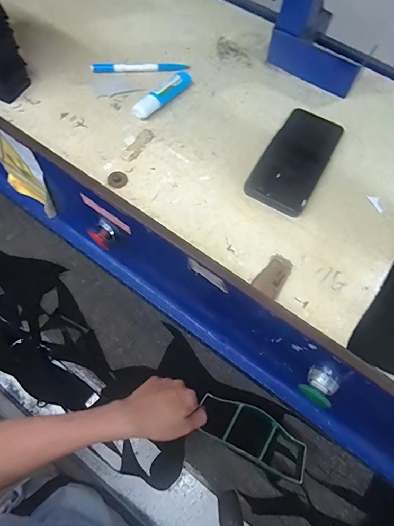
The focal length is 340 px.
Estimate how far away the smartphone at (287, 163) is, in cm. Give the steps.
Edges: (318, 115), (269, 207)
True size across the line of sight ≈ 13.3 cm
Size in the image = √((318 - 269)² + (207 - 115)²) = 104 px
Depth = focal length × true size / size in the image = 340 × 13.3 / 104 = 43.5 cm
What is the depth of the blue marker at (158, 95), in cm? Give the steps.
Edges: (134, 115), (189, 75)
True size across the line of sight ≈ 9.2 cm
Size in the image = √((189 - 134)² + (115 - 75)²) = 68 px
Depth = focal length × true size / size in the image = 340 × 9.2 / 68 = 46.0 cm
